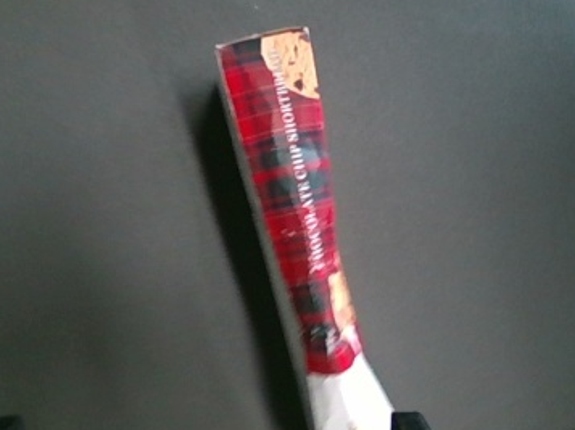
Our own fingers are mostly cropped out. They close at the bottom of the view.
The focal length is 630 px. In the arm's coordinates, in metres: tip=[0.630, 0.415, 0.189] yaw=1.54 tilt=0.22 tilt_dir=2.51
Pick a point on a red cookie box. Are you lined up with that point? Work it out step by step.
Red cookie box: at (301, 281)
Going straight down, the gripper lands at: (184, 317)
Gap right in the image: about 0.048 m
Gap up in the image: about 0.025 m
Image right, in the arm's axes = (cos(yaw), sin(yaw)) = (cos(1.54), sin(1.54)) = (0.031, 1.000)
Image up, in the arm's axes = (-sin(yaw), cos(yaw)) = (-1.000, 0.031)
Move = gap right * image right + gap up * image up = 0.048 * (0.031, 1.000) + 0.025 * (-1.000, 0.031) = (-0.024, 0.049) m
New position = tip + move = (0.630, 0.415) + (-0.024, 0.049) = (0.606, 0.464) m
Length of the move = sqrt((-0.024)^2 + 0.049^2) = 0.055 m
Lined up (within 0.02 m)? 0.055 >= 0.02, so no
